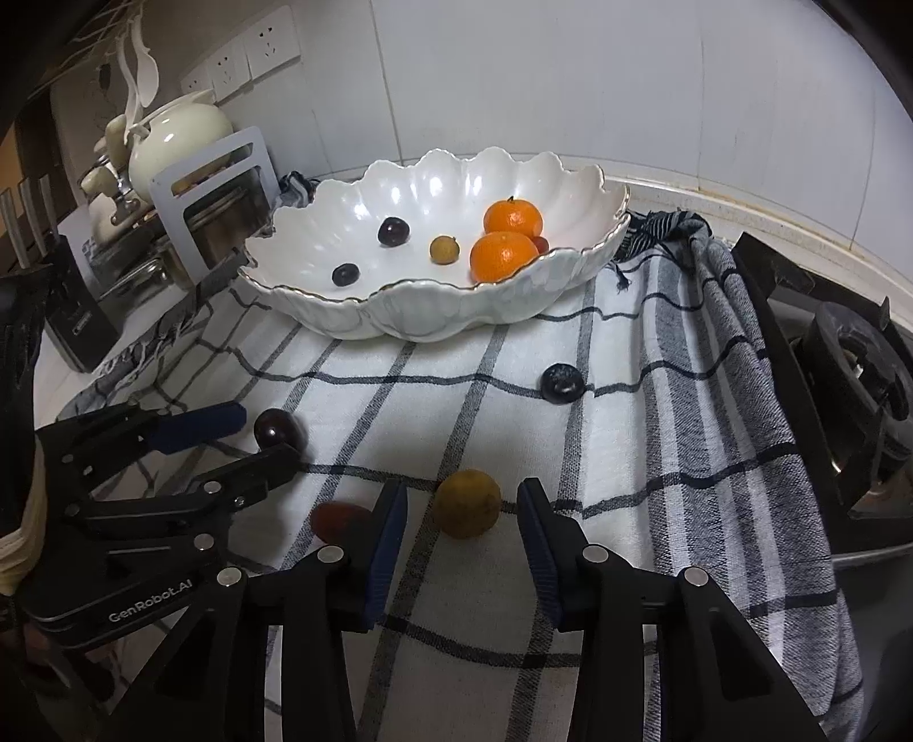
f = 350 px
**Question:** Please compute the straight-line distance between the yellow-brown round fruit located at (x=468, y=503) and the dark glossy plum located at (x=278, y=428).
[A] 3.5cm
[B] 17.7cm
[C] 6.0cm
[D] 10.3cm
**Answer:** [D] 10.3cm

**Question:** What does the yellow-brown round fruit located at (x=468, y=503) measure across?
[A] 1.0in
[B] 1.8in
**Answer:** [A] 1.0in

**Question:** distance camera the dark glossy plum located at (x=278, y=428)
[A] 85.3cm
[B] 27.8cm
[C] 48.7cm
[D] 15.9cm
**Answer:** [D] 15.9cm

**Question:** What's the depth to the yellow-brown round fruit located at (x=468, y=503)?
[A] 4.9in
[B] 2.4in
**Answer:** [A] 4.9in

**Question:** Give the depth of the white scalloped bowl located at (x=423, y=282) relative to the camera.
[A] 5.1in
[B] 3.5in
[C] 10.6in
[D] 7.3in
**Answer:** [A] 5.1in

